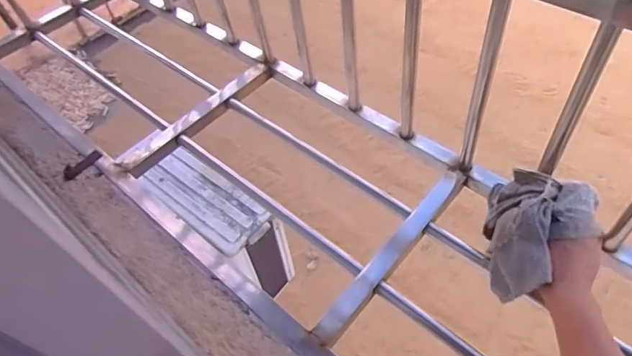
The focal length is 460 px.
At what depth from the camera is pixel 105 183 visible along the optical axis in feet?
2.235

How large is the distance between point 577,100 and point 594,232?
152 mm

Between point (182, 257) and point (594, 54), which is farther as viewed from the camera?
point (182, 257)

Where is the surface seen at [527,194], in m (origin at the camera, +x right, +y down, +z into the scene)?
(0.245, 0.019, 0.529)

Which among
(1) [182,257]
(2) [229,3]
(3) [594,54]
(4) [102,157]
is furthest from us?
(2) [229,3]

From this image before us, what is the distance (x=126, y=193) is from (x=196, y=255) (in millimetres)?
159

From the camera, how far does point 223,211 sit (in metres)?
1.567

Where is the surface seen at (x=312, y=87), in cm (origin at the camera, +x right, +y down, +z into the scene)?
(-0.7, -15.4, 78.0)

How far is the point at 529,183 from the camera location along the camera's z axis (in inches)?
21.19

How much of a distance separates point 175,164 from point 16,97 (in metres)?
0.811

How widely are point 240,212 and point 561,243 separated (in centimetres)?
121.9

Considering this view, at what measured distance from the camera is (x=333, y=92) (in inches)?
30.39

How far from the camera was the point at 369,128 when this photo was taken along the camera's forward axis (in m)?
0.743

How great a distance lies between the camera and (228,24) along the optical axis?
84.9cm

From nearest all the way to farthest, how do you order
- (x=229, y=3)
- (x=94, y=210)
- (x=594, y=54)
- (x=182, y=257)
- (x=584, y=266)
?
(x=594, y=54) → (x=584, y=266) → (x=182, y=257) → (x=94, y=210) → (x=229, y=3)

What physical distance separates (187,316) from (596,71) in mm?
502

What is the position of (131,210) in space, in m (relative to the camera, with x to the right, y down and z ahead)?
(-0.249, 0.044, 0.627)

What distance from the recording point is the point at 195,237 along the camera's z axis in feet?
1.989

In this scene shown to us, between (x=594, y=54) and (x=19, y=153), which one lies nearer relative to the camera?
(x=594, y=54)

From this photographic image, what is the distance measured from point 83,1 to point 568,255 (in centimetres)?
104.8

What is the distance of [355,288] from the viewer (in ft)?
1.787

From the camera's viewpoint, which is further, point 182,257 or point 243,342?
point 182,257

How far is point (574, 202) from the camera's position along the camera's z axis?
51.1 cm
